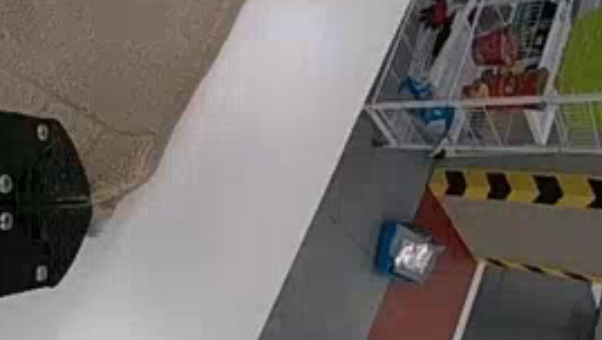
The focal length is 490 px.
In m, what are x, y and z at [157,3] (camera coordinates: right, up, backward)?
(-0.089, 0.103, -0.300)

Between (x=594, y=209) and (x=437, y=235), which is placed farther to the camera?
(x=437, y=235)

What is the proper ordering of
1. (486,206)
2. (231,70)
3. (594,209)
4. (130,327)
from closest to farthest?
1. (130,327)
2. (231,70)
3. (594,209)
4. (486,206)

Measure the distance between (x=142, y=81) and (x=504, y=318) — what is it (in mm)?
3527

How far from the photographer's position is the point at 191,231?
32.7 centimetres

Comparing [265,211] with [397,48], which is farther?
[397,48]

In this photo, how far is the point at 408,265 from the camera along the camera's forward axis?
2017 millimetres

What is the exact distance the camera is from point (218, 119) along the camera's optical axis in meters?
0.342

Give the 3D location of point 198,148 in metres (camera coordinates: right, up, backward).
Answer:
(-0.071, 0.014, -0.329)

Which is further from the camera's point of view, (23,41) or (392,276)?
(392,276)

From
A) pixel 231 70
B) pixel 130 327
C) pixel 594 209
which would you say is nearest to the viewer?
pixel 130 327

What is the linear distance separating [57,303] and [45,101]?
0.367 ft

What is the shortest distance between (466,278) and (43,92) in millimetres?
2826

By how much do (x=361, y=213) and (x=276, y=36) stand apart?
63.17 inches

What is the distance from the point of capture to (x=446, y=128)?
5.352 ft

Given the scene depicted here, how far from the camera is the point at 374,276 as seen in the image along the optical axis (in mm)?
2050

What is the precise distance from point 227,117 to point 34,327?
0.184m

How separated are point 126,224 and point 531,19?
264.8cm

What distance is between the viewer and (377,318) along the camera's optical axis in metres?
2.086

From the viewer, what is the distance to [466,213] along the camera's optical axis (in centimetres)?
244.6

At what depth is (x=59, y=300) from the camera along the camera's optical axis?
258mm

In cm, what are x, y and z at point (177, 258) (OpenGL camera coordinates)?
(-8.3, -6.0, -31.8)

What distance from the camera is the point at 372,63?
484 millimetres
